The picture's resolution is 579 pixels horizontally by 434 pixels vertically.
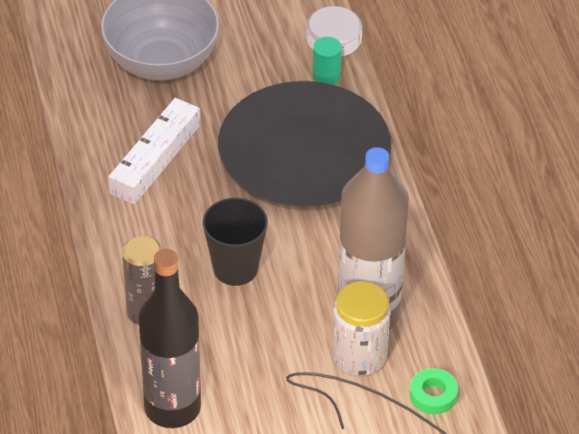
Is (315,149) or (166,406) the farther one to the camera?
(315,149)

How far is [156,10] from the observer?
346.8cm

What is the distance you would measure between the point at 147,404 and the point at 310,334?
0.261 metres

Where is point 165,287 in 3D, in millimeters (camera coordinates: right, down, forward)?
(-154, 87, 2800)

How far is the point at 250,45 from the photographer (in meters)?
3.466

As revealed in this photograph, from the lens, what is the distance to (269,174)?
3.282 meters

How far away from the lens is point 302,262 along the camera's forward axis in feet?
10.416

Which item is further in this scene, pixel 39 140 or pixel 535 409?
pixel 39 140

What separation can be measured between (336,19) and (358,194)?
0.609 m

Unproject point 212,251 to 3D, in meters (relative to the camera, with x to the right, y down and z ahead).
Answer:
(-0.106, 0.048, 3.101)

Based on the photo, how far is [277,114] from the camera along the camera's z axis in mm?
3358

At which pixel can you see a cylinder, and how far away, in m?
[327, 61], 3.369 m

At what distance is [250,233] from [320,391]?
0.266 m

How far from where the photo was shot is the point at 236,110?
3343 mm

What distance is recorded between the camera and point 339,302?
297.2 cm

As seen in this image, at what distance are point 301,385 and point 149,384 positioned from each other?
221 millimetres

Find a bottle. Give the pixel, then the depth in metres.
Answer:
(169, 348), 2.854 metres

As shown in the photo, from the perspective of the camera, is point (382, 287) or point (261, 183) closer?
point (382, 287)

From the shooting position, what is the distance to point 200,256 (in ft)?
10.435
